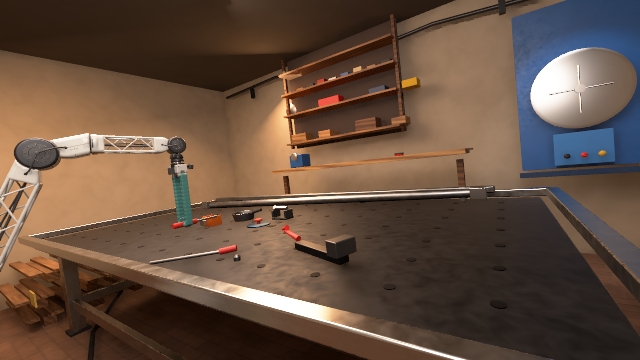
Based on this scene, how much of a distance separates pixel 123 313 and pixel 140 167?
245.9cm

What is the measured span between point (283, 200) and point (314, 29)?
235.7 centimetres

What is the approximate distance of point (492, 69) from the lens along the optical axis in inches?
122.74

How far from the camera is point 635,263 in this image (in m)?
0.649

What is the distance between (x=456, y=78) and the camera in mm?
3328

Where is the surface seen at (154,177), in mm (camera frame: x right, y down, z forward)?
(-2754, -42, 4523)

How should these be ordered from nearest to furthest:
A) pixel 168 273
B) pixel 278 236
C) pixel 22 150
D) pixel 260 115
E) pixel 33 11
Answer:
1. pixel 168 273
2. pixel 22 150
3. pixel 278 236
4. pixel 33 11
5. pixel 260 115

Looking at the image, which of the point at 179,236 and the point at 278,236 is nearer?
the point at 278,236

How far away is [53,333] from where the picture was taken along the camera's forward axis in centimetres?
243.4

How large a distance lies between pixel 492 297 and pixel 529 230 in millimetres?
666

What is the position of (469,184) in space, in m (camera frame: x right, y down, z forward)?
(1.855, 0.056, 3.372)

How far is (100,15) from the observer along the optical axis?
2.781 m

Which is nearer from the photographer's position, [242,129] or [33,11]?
[33,11]

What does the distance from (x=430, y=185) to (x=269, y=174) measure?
2.948 metres

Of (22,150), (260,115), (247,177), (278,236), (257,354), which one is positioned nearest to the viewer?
(22,150)

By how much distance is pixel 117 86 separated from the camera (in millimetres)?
4167

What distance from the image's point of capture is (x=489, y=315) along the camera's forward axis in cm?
60.2

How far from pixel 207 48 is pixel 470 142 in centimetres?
367.4

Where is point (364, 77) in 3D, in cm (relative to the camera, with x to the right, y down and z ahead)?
(62.5, -143.9, 381.5)

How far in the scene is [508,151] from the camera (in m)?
3.116

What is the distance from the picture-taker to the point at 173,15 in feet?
9.576

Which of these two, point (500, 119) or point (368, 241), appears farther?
point (500, 119)

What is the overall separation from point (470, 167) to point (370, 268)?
297.1 centimetres
